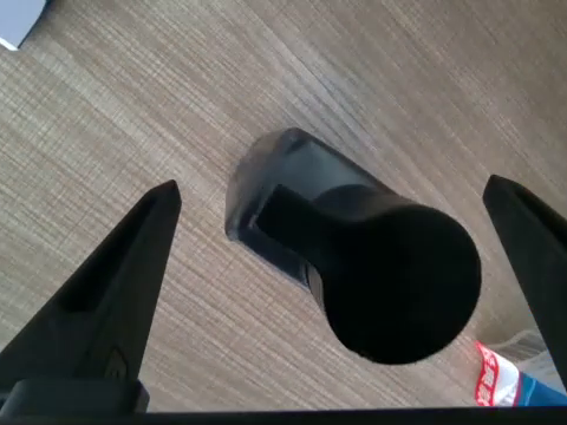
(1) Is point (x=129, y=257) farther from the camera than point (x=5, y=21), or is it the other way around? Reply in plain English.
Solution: Probably point (x=5, y=21).
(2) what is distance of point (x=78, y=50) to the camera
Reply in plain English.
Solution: It's 18.0 cm away.
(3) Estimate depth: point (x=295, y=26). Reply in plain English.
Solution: 19.2 cm or so.
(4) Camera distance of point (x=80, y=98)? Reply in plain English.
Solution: Looks like 18.3 cm.
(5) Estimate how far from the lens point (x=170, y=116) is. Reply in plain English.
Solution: Its depth is about 19.0 cm.
